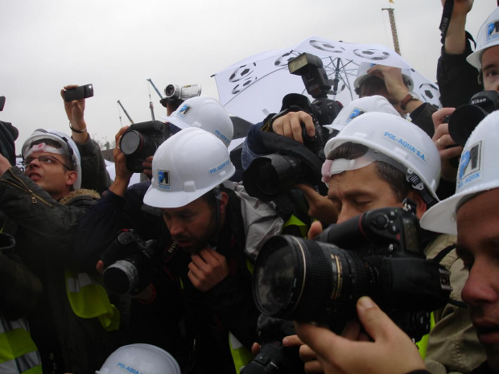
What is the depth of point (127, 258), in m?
2.191
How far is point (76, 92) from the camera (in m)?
3.244
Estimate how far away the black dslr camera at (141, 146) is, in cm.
252.1
